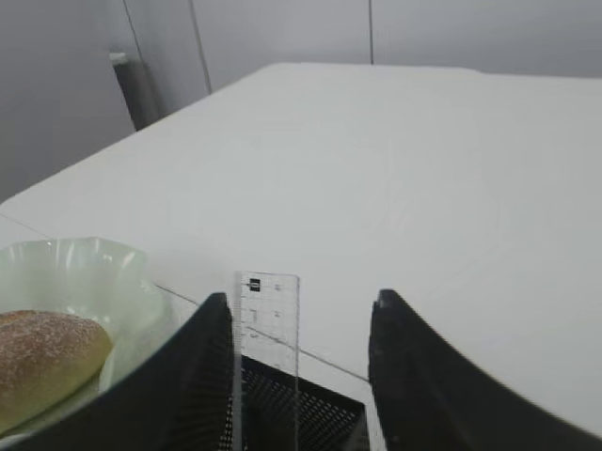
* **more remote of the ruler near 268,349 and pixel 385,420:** the ruler near 268,349
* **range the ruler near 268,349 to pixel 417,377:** 10.9 cm
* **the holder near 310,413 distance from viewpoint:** 18.0 cm
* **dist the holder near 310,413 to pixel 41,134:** 118.9 cm
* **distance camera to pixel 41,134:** 114.5 cm
